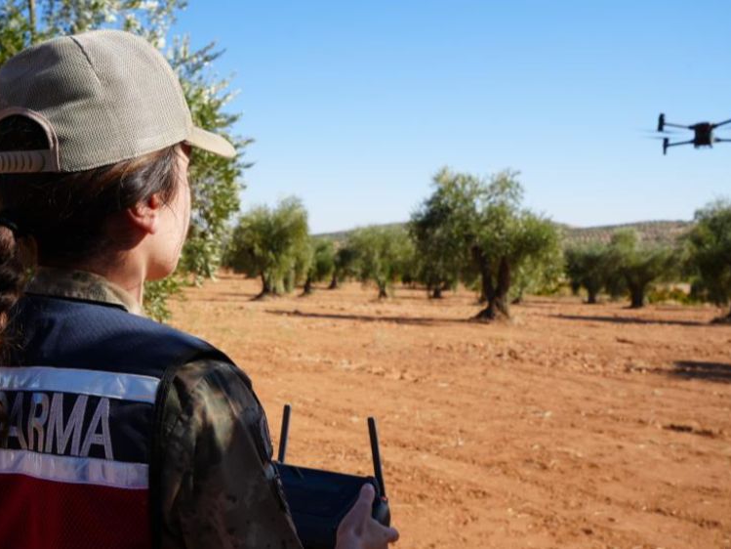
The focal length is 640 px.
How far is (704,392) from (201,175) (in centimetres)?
1084

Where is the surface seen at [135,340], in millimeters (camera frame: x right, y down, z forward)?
(-381, 109, 1050)

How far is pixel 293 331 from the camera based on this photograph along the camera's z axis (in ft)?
68.4

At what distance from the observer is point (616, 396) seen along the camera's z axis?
11637 mm

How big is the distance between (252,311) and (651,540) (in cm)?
2515

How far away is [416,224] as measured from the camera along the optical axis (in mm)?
29759

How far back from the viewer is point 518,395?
452 inches

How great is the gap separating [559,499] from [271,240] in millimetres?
35961

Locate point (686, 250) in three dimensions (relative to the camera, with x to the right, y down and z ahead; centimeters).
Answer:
(1746, -130, 3571)

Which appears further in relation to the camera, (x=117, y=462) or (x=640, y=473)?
(x=640, y=473)

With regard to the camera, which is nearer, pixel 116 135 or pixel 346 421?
pixel 116 135

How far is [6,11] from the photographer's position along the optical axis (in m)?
4.83

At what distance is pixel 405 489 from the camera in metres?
6.45

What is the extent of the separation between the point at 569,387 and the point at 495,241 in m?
15.6

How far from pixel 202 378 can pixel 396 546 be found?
4.83m

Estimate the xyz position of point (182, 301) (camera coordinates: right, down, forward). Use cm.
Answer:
(-172, 25, 597)

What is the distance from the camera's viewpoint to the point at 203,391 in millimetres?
999

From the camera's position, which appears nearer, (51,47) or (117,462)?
(117,462)

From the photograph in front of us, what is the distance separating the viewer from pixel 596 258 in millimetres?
52801

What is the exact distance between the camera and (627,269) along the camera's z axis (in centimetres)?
4975

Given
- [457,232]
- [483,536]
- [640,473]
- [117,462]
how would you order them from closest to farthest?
1. [117,462]
2. [483,536]
3. [640,473]
4. [457,232]

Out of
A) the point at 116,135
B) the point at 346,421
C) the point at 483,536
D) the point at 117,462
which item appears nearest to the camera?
the point at 117,462

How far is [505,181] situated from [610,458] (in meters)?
21.7
